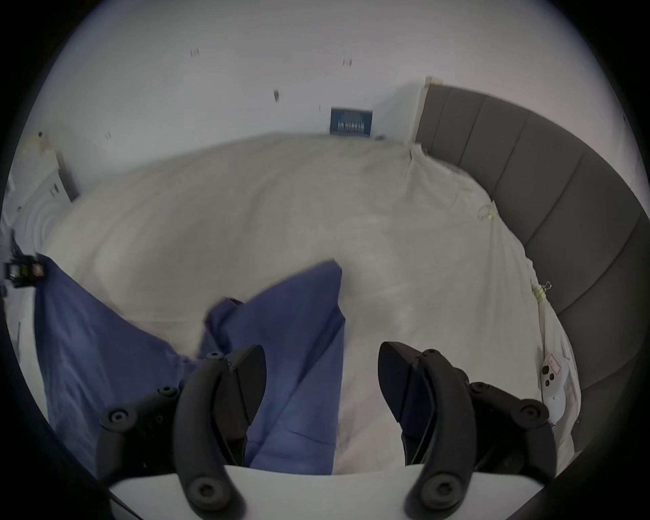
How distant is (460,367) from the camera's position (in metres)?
0.151

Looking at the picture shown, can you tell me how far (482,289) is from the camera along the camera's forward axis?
8.11 inches

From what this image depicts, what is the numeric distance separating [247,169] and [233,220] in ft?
0.679

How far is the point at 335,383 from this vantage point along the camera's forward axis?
146 millimetres

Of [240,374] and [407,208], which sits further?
[407,208]

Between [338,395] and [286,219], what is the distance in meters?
0.244

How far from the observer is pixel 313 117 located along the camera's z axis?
65.8cm

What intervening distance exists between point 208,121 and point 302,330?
916 millimetres

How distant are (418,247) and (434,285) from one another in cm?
6.4

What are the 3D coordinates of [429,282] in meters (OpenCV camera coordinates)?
(0.130, 0.027, 0.218)

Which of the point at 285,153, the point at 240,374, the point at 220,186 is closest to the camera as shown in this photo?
the point at 240,374

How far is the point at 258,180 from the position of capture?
37.2 centimetres

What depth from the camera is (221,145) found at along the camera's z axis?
59.3cm

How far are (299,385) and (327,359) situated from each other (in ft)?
0.114

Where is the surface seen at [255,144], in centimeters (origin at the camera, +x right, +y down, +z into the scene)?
(-24.8, -40.9, 56.9)

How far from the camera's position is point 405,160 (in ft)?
1.529

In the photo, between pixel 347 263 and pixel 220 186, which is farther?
pixel 220 186

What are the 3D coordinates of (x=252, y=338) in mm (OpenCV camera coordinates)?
(-71, 75, 168)

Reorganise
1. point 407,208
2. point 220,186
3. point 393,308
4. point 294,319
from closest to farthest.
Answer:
point 294,319
point 393,308
point 407,208
point 220,186

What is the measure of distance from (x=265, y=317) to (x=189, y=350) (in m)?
0.099

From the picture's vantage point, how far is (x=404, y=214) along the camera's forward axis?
0.302 metres

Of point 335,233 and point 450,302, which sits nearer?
point 450,302

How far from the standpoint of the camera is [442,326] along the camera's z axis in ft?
0.595
